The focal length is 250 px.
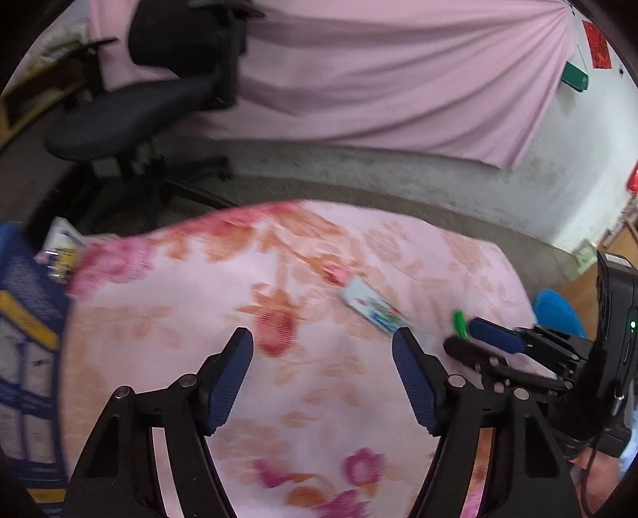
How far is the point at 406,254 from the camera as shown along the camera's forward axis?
19.3 cm

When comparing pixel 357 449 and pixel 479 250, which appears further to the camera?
pixel 479 250

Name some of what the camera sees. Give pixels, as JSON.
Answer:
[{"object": "black office chair", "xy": [132, 116]}]

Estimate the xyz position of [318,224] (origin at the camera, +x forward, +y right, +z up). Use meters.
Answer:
(0.185, -0.001, 0.034)

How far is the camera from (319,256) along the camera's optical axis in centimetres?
16.9

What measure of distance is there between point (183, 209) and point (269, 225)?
2.408 ft

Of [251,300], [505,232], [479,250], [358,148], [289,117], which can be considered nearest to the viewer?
[251,300]

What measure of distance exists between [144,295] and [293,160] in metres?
0.938

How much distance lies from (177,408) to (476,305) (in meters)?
0.221

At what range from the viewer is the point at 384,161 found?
94.4cm

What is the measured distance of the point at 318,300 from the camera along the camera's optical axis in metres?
0.150

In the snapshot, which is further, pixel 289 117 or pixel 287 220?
pixel 289 117

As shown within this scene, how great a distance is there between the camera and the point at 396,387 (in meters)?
0.123

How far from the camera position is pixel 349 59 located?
0.556m

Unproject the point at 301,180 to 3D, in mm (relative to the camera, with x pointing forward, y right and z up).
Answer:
(1014, -81, 384)

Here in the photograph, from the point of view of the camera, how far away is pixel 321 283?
15.8 cm

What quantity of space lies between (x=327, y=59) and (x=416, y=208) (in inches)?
30.65

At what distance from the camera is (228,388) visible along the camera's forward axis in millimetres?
76
